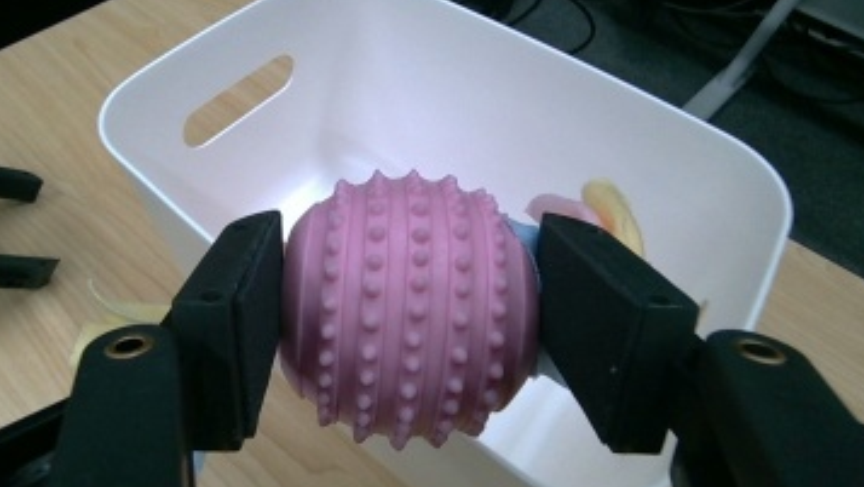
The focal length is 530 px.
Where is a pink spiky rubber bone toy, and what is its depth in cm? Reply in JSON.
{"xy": [407, 350], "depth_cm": 9.3}
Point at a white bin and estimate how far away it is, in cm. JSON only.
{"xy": [422, 90], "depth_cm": 32.7}
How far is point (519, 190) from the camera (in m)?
0.323
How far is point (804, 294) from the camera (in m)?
0.357
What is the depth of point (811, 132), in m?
1.405
